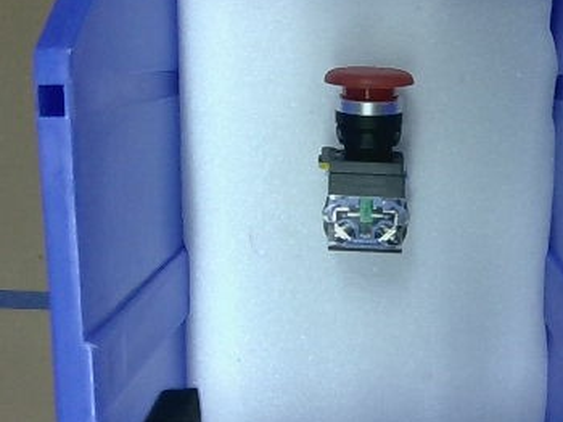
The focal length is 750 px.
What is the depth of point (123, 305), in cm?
28.3
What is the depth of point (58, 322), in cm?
24.8
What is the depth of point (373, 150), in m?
0.317
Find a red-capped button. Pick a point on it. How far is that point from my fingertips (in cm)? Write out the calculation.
Where the fingertips would meet: pixel (435, 403), depth ≈ 16.0 cm
Red-capped button: pixel (364, 84), depth ≈ 30.8 cm
Ahead = object depth − fingertip depth = 30.8 − 16.0 = 14.8 cm
Right of the fingertips ≈ -1.8 cm
Down from the fingertips ≈ -7.8 cm
Distance = √(ahead² + right² + down²) = √(14.8² + (-1.8)² + (-7.8)²) = 16.8 cm
